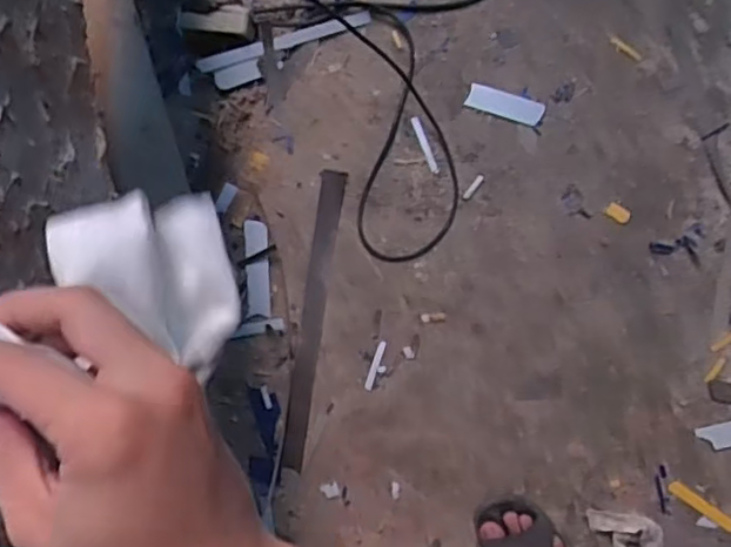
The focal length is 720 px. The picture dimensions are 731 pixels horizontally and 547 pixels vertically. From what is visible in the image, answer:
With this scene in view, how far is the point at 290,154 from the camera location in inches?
44.03

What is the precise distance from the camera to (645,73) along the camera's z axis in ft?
3.495

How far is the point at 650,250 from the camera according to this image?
106.2cm

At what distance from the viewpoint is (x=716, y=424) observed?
41.13 inches

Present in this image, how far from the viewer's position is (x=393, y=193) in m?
1.105

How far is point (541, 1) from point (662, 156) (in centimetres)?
29.3

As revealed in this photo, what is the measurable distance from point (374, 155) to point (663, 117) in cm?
43.1

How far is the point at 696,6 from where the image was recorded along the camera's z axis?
3.503 ft

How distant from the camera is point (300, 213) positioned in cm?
111.8

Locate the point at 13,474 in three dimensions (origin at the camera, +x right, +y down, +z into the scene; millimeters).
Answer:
(-120, 69, 247)

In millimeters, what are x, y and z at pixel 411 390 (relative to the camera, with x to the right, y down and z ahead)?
(71, 178, 1103)

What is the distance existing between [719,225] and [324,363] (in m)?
0.613

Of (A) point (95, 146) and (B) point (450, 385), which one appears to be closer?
(A) point (95, 146)

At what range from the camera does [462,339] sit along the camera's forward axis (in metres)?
1.096

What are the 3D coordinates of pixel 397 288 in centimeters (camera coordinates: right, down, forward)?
(4.9, 2.2, 109.9)

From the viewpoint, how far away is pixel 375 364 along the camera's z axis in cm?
110.5

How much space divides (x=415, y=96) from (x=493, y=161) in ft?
0.504

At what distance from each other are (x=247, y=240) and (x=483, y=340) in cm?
39.5

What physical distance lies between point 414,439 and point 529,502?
192 millimetres

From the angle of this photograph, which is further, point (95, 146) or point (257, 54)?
point (257, 54)

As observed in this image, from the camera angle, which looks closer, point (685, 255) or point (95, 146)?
point (95, 146)
